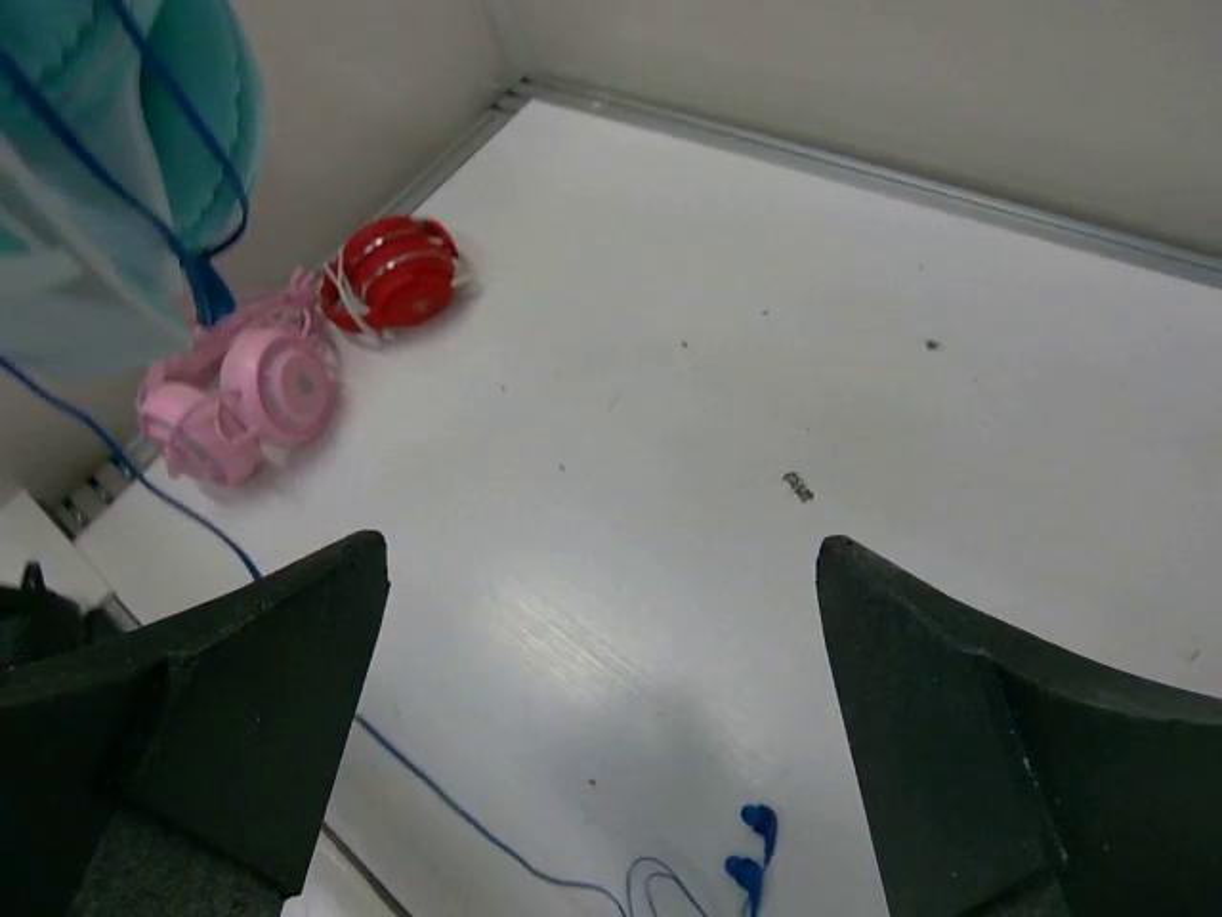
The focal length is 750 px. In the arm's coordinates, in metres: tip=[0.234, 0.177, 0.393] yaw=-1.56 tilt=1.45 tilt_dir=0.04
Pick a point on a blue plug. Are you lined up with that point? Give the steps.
Blue plug: pixel (747, 862)
Spot straight below the gripper: (767, 813)
Offset right in the image: about -0.014 m
Offset up in the image: about -0.026 m
Image right, in the arm's axes = (cos(yaw), sin(yaw)) = (cos(-1.56), sin(-1.56)) = (0.011, -1.000)
Image up, in the arm's axes = (-sin(yaw), cos(yaw)) = (1.000, 0.011)
Move = offset right * image right + offset up * image up = -0.014 * (0.011, -1.000) + (-0.026) * (1.000, 0.011) = (-0.026, 0.014) m
New position = tip + move = (0.234, 0.177) + (-0.026, 0.014) = (0.208, 0.191) m
Length of the move = sqrt((-0.026)^2 + 0.014^2) = 0.030 m
Lined up (within 0.02 m)? 0.030 >= 0.02, so no
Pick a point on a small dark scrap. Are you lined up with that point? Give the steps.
Small dark scrap: pixel (797, 486)
Spot straight below the gripper: (767, 813)
Offset right in the image: about 0.043 m
Offset up in the image: about 0.224 m
Image right, in the arm's axes = (cos(yaw), sin(yaw)) = (cos(-1.56), sin(-1.56)) = (0.011, -1.000)
Image up, in the arm's axes = (-sin(yaw), cos(yaw)) = (1.000, 0.011)
Move = offset right * image right + offset up * image up = 0.043 * (0.011, -1.000) + 0.224 * (1.000, 0.011) = (0.224, -0.041) m
New position = tip + move = (0.234, 0.177) + (0.224, -0.041) = (0.458, 0.136) m
Length of the move = sqrt(0.224^2 + (-0.041)^2) = 0.228 m
Lined up (within 0.02 m)? 0.228 >= 0.02, so no
